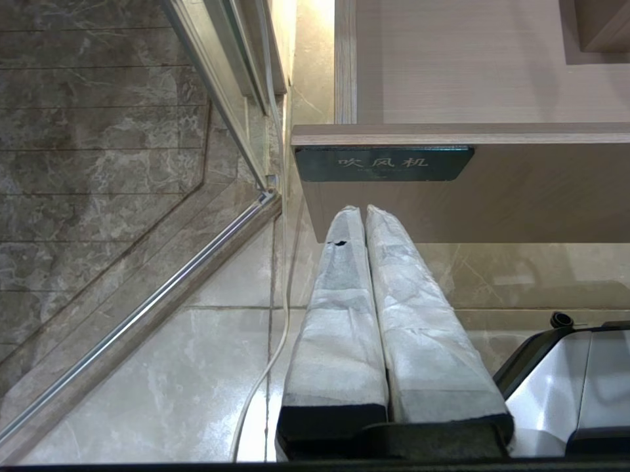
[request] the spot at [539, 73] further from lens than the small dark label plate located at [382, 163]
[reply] yes
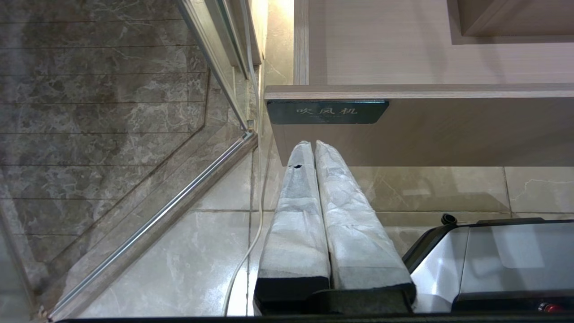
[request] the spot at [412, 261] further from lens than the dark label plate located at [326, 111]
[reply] yes
